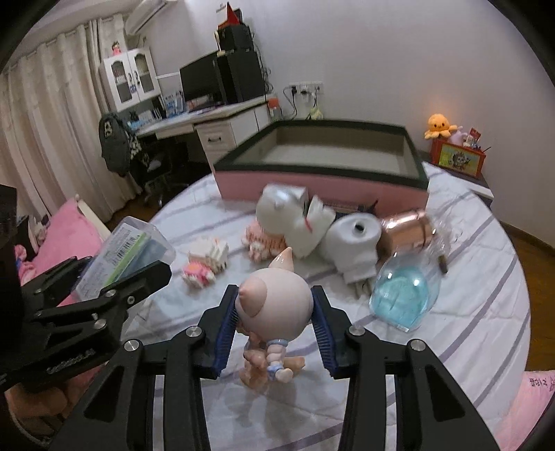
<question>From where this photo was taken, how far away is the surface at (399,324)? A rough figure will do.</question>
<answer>0.14 m from the camera.</answer>
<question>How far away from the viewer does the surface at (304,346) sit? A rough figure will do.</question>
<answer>Depth: 0.15 m.</answer>
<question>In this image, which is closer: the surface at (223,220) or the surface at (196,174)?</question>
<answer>The surface at (223,220) is closer.</answer>
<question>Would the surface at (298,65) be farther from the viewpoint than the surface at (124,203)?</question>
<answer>no</answer>
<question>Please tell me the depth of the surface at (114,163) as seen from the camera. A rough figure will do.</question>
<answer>That's 1.32 m.</answer>
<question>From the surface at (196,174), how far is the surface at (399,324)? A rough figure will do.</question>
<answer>I'd say 2.32 m.</answer>
